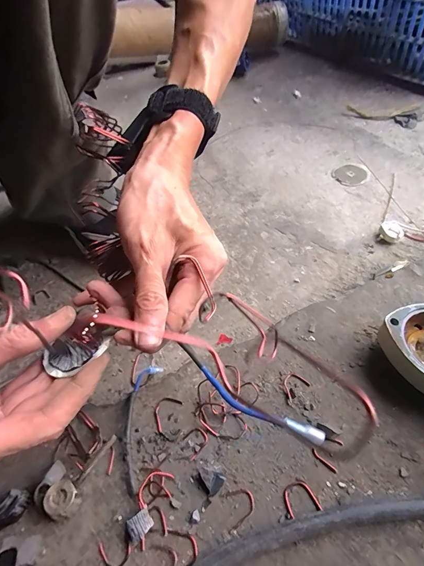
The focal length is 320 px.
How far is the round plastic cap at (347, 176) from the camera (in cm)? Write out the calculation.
Opposite edges: (331, 175), (369, 175)
Real size ≈ 6.0 cm
Size in pixels = 369 − 331 = 38 px
Depth = focal length × real size / size in pixels = 320 × 6.0 / 38 = 50.5 cm
